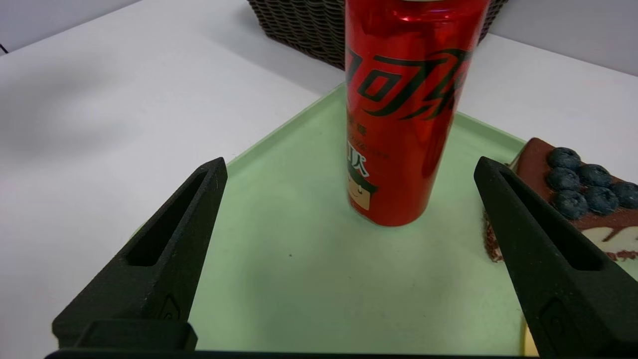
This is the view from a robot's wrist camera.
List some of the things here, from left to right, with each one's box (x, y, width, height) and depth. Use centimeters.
- green tray: [189, 86, 335, 269]; 20.9 cm
- dark brown wicker basket: [248, 0, 260, 69]; 31.5 cm
- red soda can: [345, 0, 144, 226]; 12.4 cm
- chocolate blueberry cake slice: [485, 138, 153, 124]; 16.7 cm

